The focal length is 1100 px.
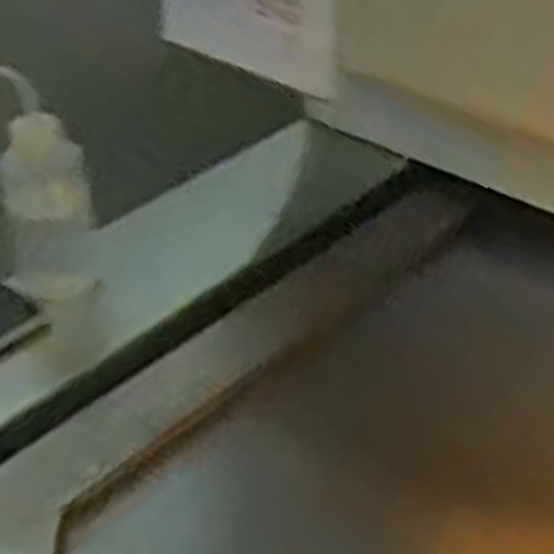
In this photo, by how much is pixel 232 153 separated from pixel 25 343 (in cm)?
46.6

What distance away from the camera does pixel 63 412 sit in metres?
0.96

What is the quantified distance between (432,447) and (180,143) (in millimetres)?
542

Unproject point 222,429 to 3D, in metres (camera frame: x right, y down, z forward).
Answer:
(-0.048, 0.136, 0.983)

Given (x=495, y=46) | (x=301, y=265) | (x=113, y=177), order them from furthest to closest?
(x=113, y=177) → (x=301, y=265) → (x=495, y=46)

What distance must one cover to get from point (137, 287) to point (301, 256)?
0.719ft

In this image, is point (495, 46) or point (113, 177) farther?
point (113, 177)

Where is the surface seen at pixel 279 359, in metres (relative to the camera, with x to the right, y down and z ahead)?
(0.003, 0.076, 1.013)

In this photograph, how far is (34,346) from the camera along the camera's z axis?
3.384ft

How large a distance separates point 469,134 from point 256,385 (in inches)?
11.74

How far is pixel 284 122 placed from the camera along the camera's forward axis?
4.618 ft

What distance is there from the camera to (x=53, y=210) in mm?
1019

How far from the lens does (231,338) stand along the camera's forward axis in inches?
41.80

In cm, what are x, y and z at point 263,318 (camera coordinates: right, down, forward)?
(-1.3, 4.1, 108.7)

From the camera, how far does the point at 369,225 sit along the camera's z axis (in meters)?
1.16

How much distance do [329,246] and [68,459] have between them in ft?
1.19

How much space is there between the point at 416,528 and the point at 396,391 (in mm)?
133

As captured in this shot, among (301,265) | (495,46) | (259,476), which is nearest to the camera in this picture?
(495,46)

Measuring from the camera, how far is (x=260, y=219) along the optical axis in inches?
53.53

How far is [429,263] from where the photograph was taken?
1.13 m

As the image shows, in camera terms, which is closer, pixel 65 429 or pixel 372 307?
pixel 65 429

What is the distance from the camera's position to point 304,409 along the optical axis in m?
1.02

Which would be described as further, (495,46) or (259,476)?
(259,476)
